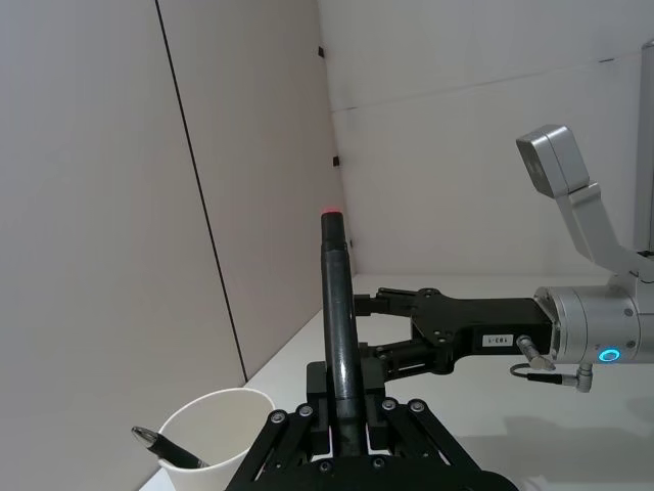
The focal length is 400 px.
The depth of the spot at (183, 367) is 17.7 in.
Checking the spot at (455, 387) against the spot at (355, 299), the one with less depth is the spot at (355, 299).
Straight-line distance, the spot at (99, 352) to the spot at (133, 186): 6.3 in.
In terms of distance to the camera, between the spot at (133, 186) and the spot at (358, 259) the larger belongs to the spot at (358, 259).
